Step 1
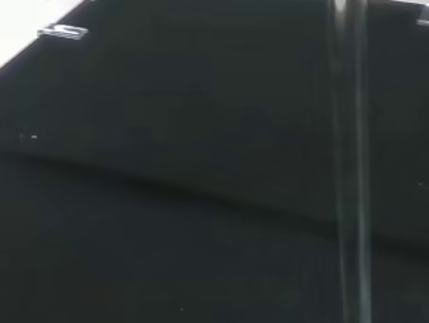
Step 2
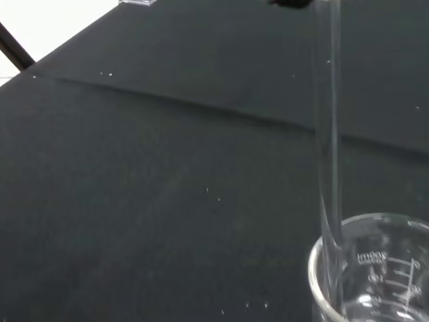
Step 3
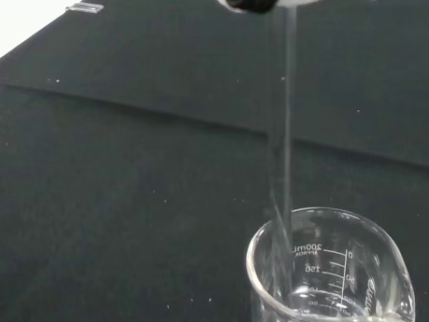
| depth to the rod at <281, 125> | 48.7 centimetres. |
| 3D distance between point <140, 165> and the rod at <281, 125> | 12.4 centimetres. |
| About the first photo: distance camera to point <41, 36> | 79.9 centimetres. |
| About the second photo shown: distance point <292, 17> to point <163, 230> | 33.5 centimetres. |
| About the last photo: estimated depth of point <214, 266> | 37.4 centimetres. |
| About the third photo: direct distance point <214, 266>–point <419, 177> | 16.9 centimetres. |
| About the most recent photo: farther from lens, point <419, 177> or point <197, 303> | Point <419, 177>. |
